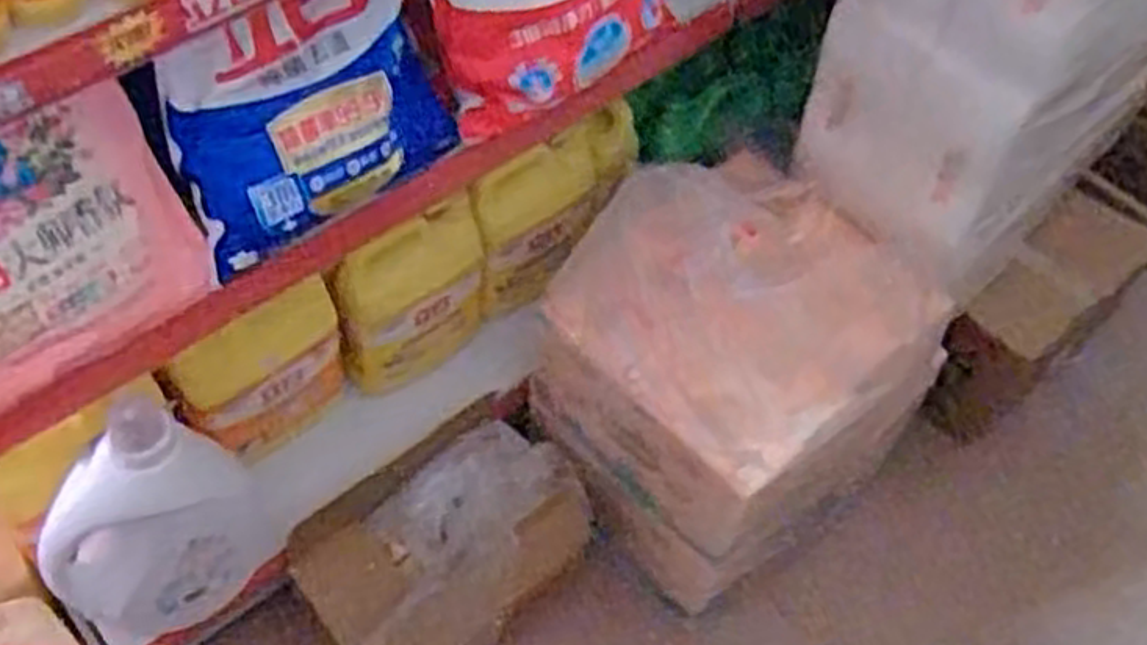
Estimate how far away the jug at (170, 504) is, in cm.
110.8
